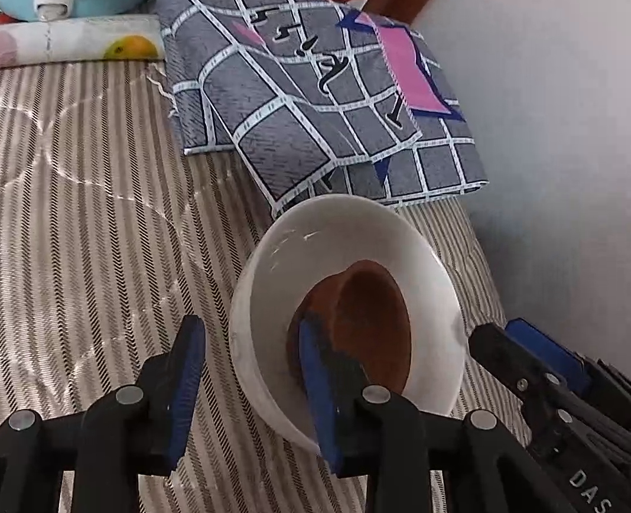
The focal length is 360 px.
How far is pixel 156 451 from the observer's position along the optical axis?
62 millimetres

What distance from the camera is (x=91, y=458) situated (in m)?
0.051

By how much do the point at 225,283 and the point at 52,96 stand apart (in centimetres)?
16.5

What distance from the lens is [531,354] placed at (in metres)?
0.132

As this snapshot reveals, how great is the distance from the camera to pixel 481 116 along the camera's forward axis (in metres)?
0.415

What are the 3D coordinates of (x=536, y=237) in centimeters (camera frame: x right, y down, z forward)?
(27.3, -1.8, 38.5)

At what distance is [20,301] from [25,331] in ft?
0.049

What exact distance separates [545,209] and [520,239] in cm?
5.1

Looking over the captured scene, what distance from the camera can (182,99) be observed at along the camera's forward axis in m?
0.188

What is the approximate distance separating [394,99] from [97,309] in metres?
0.255

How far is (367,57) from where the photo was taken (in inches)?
9.92

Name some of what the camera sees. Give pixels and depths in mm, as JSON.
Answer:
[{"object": "small brown bowl", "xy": [369, 320], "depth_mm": 170}, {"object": "folded checked cloth", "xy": [316, 83], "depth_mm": 229}, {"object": "white bowl", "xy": [270, 272], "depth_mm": 145}]

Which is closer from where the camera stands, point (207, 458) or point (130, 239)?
point (207, 458)

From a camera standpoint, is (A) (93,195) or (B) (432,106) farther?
(B) (432,106)

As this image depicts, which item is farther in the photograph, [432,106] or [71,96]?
[432,106]

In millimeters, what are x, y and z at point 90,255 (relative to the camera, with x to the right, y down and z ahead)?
(-109, 1, 153)

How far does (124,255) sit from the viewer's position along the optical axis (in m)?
0.162

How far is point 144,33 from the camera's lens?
0.191m
